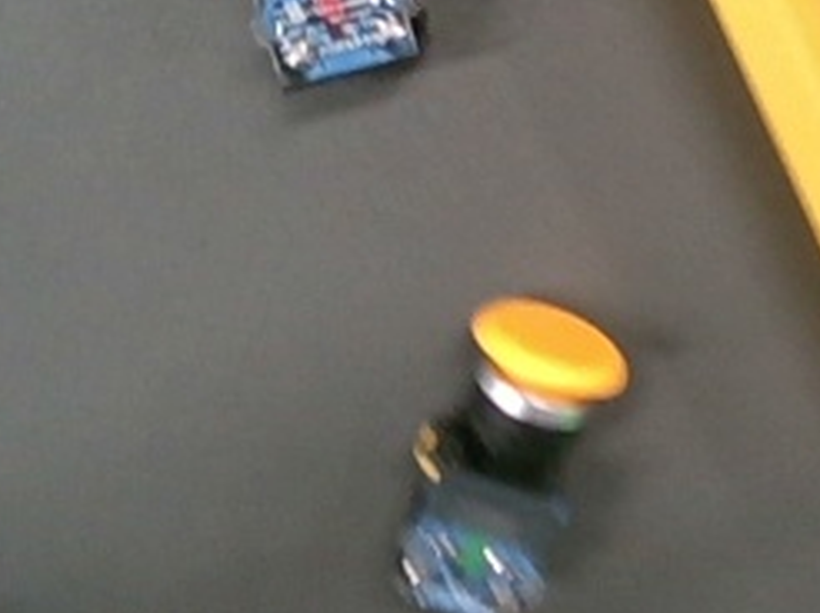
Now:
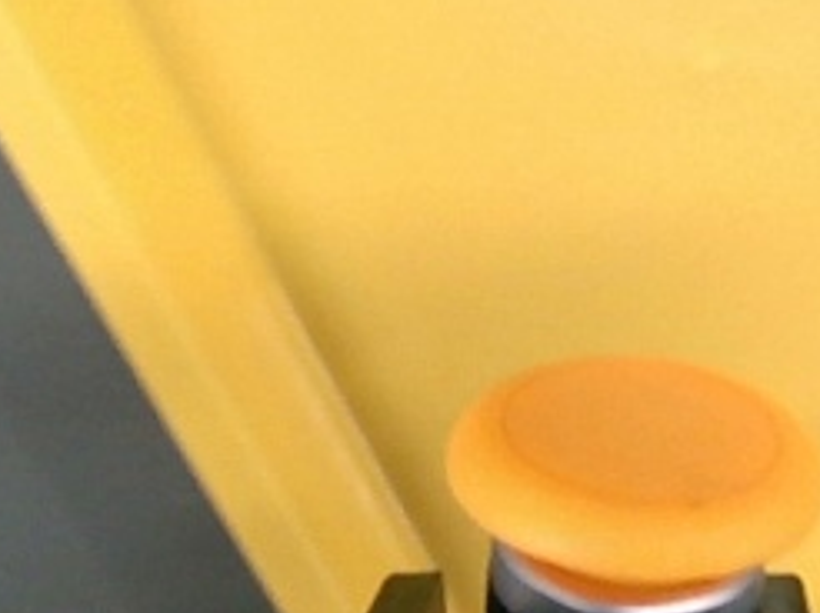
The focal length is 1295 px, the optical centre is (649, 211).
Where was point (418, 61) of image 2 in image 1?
out of view
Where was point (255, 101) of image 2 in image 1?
out of view
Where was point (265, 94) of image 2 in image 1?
out of view
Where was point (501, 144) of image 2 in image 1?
out of view
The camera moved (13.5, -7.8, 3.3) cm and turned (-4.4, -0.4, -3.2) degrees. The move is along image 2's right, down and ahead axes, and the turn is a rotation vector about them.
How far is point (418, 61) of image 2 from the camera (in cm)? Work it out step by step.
Same point in image 1: out of view, so can't triangulate
Depth by eye ≈ 27.6 cm
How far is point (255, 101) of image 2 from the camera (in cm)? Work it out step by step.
Same point in image 1: out of view, so can't triangulate
Depth by eye ≈ 27.7 cm
